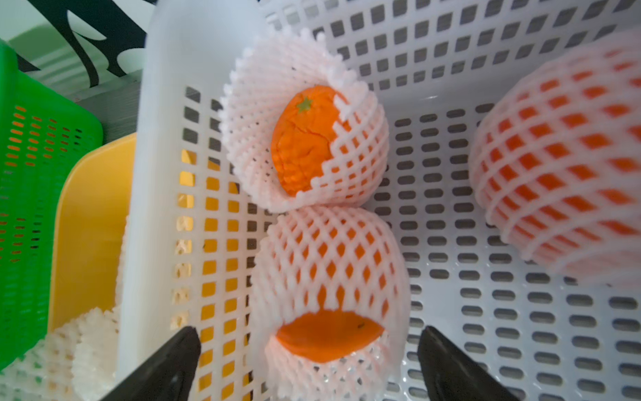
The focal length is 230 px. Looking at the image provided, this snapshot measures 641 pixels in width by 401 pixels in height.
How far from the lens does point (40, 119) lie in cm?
22.4

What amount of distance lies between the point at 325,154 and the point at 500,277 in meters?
0.123

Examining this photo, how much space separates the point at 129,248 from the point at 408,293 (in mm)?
120

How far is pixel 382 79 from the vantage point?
0.493 feet

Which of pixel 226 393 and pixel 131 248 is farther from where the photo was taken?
pixel 226 393

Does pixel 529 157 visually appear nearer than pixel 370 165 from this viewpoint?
Yes

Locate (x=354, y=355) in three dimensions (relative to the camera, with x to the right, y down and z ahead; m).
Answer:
(0.015, 0.064, 0.102)

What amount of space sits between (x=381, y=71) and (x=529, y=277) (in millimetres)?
139

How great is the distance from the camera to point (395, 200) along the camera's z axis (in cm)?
16.0

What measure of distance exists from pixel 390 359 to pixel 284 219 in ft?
0.240

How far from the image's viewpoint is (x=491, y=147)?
0.101 m

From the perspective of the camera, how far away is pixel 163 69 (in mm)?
105

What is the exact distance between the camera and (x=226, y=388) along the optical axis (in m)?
0.120

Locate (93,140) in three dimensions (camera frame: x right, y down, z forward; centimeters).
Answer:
(-27.6, -6.7, 27.2)

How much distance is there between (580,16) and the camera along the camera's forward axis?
0.117 meters

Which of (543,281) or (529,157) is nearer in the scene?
(529,157)

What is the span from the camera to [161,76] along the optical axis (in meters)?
0.105

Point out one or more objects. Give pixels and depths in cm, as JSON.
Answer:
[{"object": "white basket", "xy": [530, 336], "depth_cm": 12.8}]
